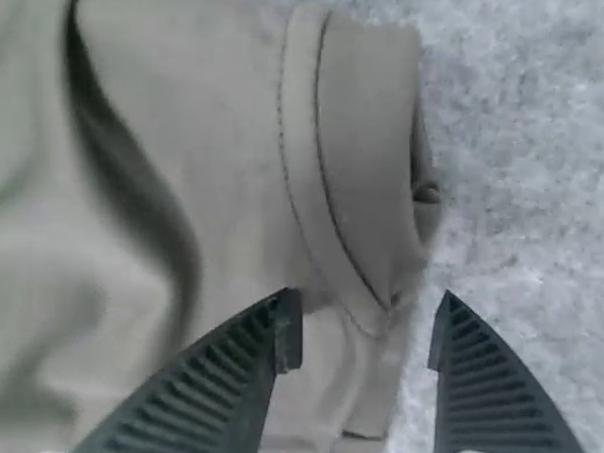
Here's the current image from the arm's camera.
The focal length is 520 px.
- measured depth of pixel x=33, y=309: 129 mm.
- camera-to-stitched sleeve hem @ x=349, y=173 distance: 114 mm.
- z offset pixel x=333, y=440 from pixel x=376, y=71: 30 mm.
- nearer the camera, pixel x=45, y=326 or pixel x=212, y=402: Pixel x=212, y=402.
